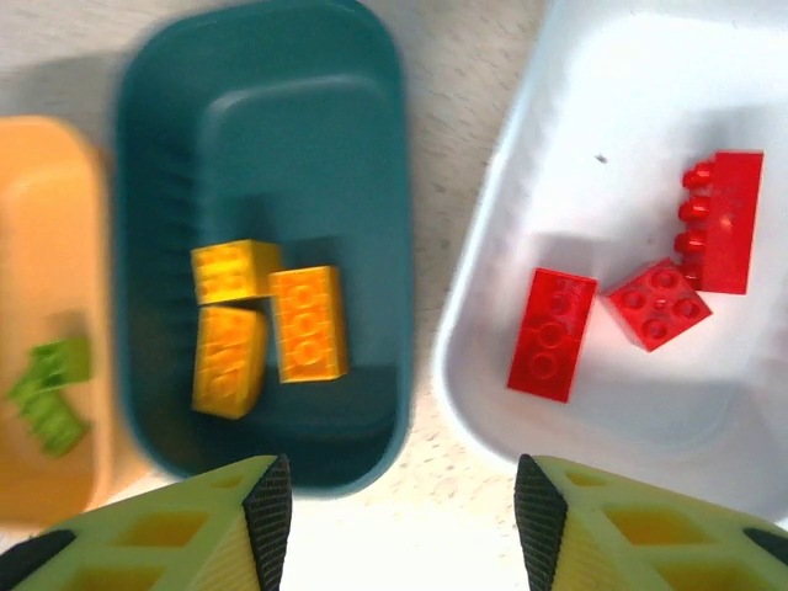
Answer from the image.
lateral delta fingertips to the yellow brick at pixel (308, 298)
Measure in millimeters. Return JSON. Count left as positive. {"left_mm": 52}
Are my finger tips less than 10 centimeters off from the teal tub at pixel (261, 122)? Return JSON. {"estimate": false}
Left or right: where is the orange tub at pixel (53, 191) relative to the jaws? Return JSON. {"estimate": "left"}
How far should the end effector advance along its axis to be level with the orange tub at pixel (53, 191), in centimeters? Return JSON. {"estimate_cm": 27.4}
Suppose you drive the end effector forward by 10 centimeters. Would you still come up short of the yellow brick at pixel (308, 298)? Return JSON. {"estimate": true}
